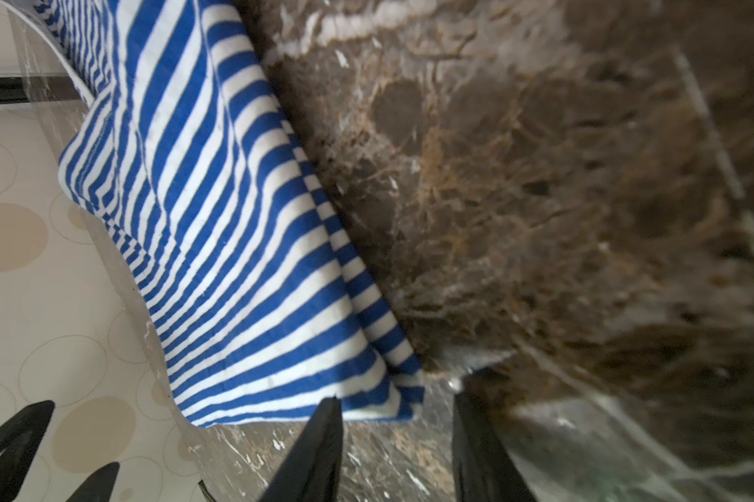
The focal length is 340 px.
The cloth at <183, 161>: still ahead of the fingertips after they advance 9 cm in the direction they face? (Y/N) N
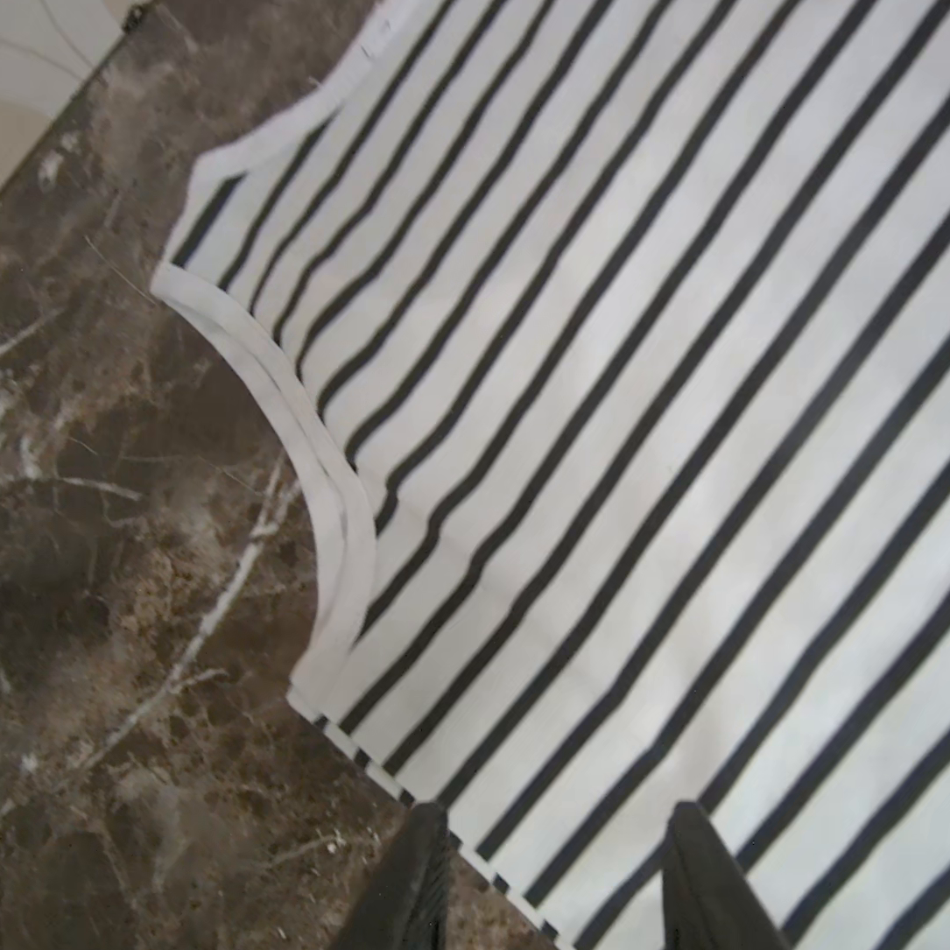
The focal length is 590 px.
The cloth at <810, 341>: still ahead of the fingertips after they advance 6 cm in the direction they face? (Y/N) Y
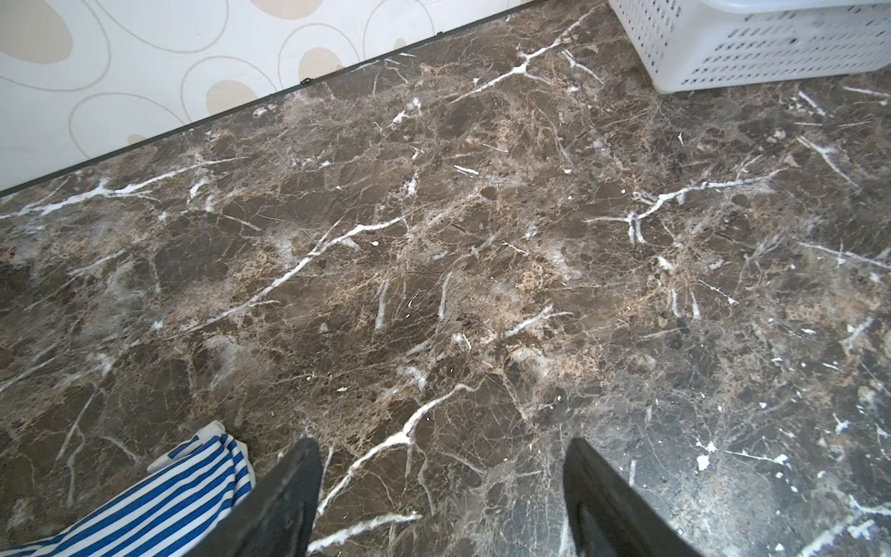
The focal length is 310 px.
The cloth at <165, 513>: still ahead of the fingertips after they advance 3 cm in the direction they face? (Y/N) Y
